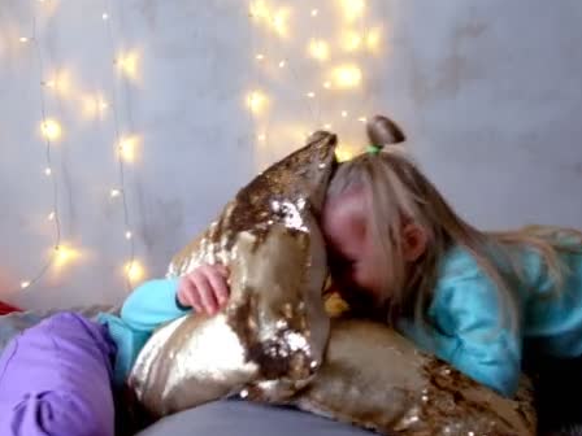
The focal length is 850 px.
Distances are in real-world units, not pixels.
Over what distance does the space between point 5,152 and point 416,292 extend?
1.24 metres

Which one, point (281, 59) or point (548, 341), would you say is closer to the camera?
point (548, 341)

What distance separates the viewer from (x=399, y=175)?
1189mm

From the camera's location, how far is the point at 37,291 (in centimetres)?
210

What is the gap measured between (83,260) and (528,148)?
111cm

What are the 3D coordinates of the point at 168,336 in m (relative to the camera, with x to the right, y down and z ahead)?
(-0.16, 0.16, 1.13)

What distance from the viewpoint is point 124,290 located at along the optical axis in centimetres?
213

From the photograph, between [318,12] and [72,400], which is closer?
[72,400]

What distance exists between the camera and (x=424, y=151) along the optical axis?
2.04 metres

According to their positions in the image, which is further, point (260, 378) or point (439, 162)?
point (439, 162)

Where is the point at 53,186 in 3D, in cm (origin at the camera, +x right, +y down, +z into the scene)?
(-57, -8, 207)

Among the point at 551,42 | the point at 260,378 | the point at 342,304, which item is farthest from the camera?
the point at 551,42

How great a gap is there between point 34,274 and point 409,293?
3.96 ft

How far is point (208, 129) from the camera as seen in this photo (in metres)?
2.07

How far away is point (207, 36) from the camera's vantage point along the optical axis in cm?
203

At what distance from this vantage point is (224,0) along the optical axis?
202 cm

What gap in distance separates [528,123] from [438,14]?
0.34 metres

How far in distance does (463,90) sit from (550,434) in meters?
1.06

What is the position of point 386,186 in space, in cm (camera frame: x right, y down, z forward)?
(13, -4, 118)

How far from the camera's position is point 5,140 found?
2.04 metres

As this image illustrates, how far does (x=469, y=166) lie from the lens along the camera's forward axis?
6.69ft

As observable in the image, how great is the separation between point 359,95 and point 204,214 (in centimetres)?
48

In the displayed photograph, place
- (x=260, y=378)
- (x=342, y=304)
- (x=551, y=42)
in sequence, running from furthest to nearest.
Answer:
1. (x=551, y=42)
2. (x=342, y=304)
3. (x=260, y=378)
